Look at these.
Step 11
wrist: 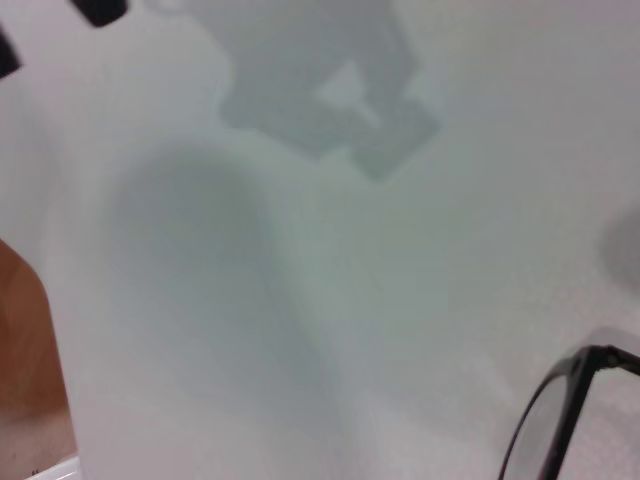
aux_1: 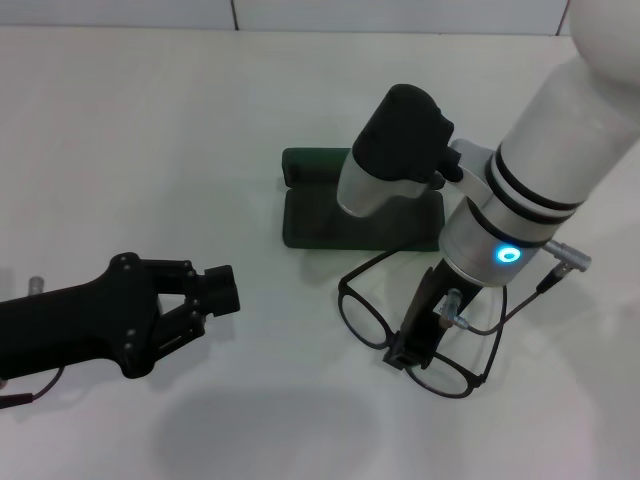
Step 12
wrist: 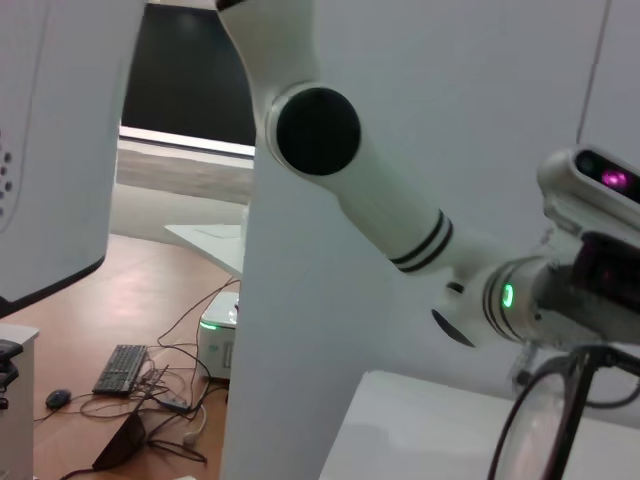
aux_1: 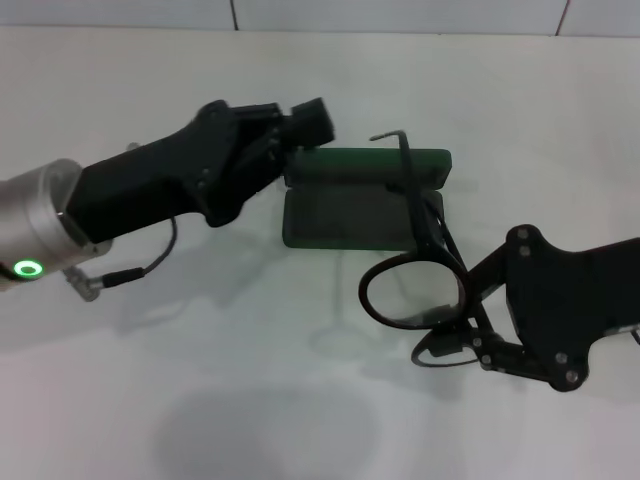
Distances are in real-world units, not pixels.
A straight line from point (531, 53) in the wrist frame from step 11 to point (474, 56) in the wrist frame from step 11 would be 2 cm long.
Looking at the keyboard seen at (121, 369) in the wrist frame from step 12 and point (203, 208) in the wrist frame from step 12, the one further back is point (203, 208) in the wrist frame from step 12.
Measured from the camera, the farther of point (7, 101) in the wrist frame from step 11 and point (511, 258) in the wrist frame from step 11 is point (7, 101) in the wrist frame from step 11.
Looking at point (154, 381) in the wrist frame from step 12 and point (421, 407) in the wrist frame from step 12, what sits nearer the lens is point (421, 407) in the wrist frame from step 12.
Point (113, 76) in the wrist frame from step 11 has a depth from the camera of 28 cm.
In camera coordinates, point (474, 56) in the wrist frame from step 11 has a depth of 24 cm.
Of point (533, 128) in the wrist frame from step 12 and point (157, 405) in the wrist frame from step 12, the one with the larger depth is point (157, 405) in the wrist frame from step 12.
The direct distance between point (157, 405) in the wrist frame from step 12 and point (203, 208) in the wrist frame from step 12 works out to 84 cm.
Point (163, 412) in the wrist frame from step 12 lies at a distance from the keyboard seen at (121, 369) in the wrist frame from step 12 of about 19 cm.
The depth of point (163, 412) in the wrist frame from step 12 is 145 cm.
